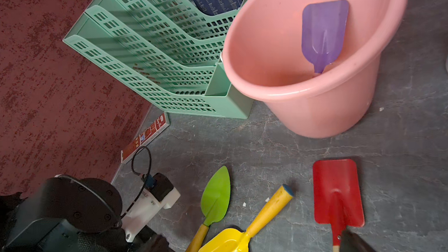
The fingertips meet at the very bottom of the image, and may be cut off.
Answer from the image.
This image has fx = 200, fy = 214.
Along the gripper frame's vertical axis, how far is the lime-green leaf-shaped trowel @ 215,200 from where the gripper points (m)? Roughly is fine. Down by 0.21 meters.
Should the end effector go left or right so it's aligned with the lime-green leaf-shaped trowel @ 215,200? Left.
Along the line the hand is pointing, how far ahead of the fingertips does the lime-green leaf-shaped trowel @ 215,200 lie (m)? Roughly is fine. 0.24 meters.
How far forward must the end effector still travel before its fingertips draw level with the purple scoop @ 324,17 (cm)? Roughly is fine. 28 centimeters.
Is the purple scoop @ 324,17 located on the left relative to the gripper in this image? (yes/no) No.
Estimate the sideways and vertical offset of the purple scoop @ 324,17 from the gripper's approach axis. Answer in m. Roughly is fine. Right by 0.11 meters and up by 0.10 meters.
